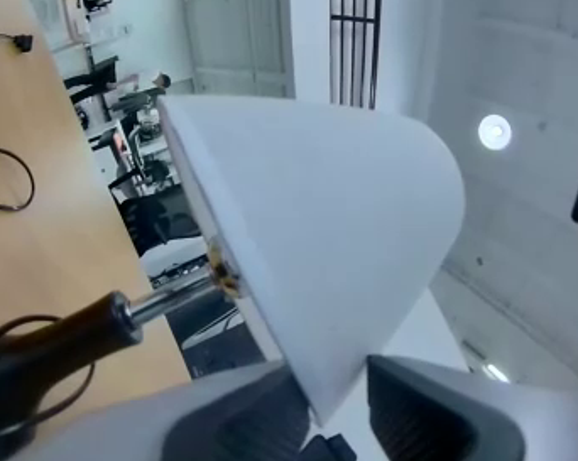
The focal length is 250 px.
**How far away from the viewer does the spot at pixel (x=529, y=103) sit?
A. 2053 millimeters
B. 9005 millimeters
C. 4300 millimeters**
A. 2053 millimeters

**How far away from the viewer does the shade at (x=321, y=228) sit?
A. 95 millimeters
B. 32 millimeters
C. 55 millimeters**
A. 95 millimeters

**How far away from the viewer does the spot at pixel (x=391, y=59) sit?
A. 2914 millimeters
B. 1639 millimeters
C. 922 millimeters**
A. 2914 millimeters

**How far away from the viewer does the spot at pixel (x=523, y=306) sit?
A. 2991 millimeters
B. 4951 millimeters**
A. 2991 millimeters

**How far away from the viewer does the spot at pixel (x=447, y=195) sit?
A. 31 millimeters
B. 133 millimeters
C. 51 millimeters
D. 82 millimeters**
B. 133 millimeters

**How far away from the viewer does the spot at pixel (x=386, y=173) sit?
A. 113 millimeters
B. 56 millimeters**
A. 113 millimeters

